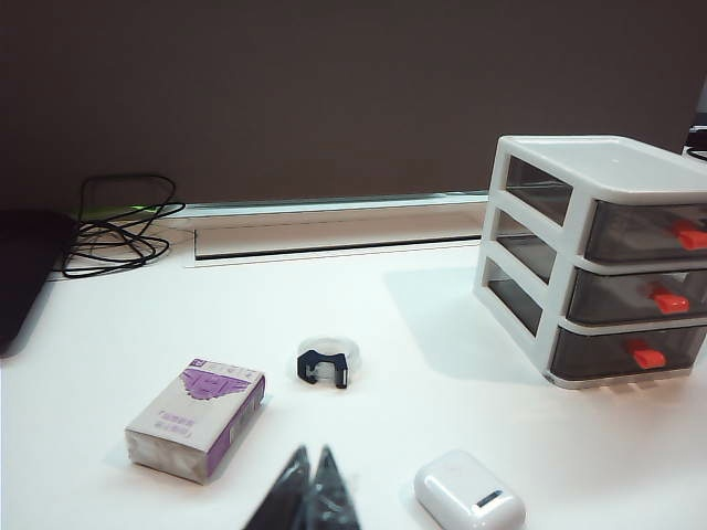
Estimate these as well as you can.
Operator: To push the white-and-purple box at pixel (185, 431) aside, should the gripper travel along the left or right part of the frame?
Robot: left
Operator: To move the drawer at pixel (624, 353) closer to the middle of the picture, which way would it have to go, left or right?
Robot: left
